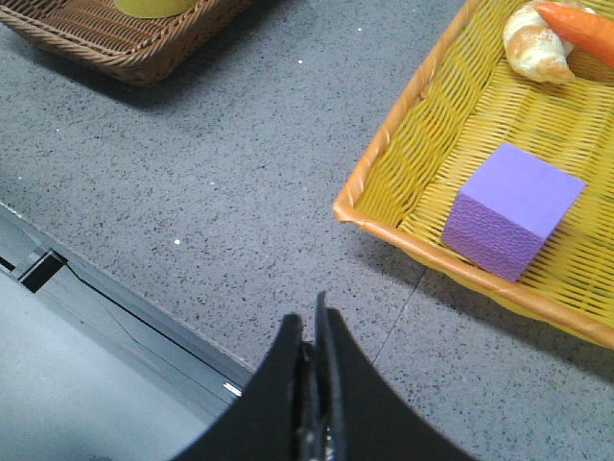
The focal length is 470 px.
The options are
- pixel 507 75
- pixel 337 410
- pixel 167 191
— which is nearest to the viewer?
pixel 337 410

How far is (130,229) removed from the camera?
0.38m

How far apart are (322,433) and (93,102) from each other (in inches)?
17.88

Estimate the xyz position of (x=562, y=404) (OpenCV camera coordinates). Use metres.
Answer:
(0.162, 0.116, 0.299)

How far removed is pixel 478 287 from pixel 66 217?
321 mm

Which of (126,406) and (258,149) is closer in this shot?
(258,149)

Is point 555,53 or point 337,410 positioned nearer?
point 337,410

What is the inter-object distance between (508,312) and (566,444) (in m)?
0.09

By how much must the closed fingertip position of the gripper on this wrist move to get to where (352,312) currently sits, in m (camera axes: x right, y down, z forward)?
(0.032, 0.034, 0.220)

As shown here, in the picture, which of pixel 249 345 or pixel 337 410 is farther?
pixel 249 345

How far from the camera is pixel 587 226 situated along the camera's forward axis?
14.33 inches

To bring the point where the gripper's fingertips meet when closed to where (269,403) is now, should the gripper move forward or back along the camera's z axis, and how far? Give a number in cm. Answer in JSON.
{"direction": "back", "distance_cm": 4.1}

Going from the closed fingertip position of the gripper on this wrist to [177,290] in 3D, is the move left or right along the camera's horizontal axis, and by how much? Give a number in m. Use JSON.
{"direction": "left", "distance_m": 0.096}

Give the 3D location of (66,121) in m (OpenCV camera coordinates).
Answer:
(-0.227, -0.093, 0.455)

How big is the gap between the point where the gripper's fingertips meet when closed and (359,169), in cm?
22.1

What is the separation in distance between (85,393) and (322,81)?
3.274 feet

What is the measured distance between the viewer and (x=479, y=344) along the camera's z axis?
322mm

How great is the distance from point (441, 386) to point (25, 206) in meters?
0.35

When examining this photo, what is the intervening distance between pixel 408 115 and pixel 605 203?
6.78 inches

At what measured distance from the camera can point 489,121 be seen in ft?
1.40

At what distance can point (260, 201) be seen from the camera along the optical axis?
395 mm

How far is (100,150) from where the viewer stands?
1.419 ft

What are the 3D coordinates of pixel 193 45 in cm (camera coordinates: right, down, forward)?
(-11.0, -17.3, 47.3)

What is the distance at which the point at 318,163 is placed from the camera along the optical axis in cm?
41.7

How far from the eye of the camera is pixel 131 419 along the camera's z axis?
1.07 m

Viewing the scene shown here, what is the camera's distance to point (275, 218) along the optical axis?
0.39 metres

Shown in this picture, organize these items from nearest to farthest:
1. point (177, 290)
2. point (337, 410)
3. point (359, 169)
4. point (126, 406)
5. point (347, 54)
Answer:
point (337, 410) → point (359, 169) → point (177, 290) → point (347, 54) → point (126, 406)
